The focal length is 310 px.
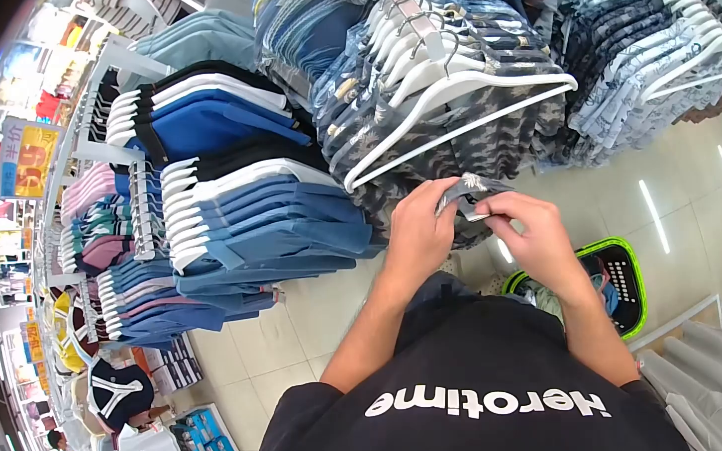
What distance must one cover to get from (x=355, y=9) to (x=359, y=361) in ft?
1.669

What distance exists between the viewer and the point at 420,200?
1.097ft

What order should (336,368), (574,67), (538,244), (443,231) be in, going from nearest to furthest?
1. (538,244)
2. (443,231)
3. (336,368)
4. (574,67)

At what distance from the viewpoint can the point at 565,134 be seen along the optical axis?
0.823 meters

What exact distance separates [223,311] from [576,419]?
3.285ft

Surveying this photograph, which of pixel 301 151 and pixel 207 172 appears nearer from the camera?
pixel 207 172

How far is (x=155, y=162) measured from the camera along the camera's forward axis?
0.532m

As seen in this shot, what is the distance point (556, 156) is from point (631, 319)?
790 mm

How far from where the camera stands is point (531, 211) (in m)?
0.279

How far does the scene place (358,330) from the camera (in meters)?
0.362

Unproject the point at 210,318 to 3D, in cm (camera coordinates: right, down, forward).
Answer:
(-52.3, 28.8, 90.5)

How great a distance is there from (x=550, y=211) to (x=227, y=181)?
552mm

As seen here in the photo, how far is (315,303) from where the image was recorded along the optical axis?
5.623 feet

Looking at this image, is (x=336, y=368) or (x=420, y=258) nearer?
(x=420, y=258)

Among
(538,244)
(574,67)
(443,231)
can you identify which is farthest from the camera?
(574,67)

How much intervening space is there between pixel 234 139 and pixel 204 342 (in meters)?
2.251

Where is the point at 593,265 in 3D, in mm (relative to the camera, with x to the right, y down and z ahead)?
(929, 132, 958)

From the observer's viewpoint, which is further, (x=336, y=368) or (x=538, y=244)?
(x=336, y=368)

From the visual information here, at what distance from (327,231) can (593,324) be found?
50.6 cm

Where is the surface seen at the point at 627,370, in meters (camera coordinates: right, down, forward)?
(0.337, 0.178, 0.244)

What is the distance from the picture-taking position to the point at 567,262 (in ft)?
0.874

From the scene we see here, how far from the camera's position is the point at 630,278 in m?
0.779

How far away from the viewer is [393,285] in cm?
33.8
